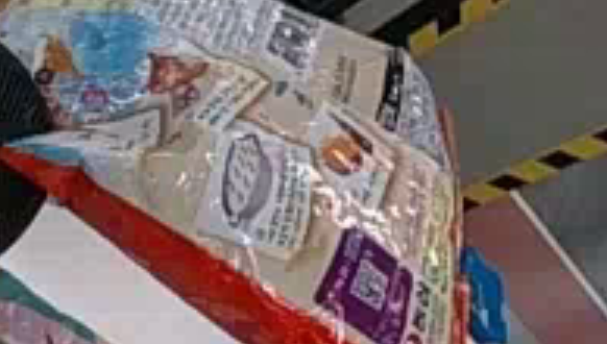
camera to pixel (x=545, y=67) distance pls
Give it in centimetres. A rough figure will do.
213 centimetres or so.

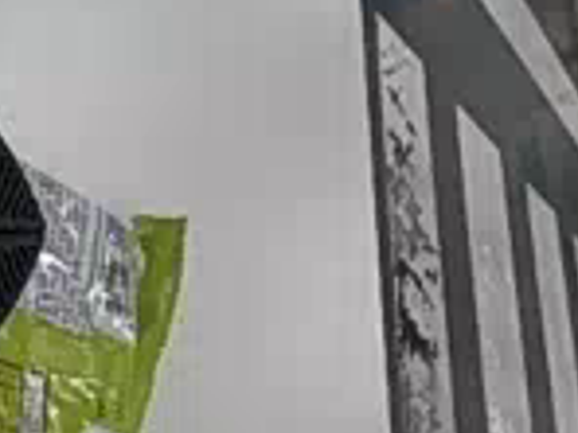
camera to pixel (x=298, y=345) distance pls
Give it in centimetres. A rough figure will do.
46 centimetres or so.

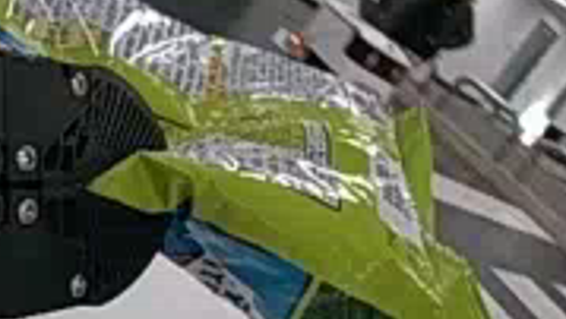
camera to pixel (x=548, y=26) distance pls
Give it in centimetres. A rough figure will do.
926 centimetres or so.

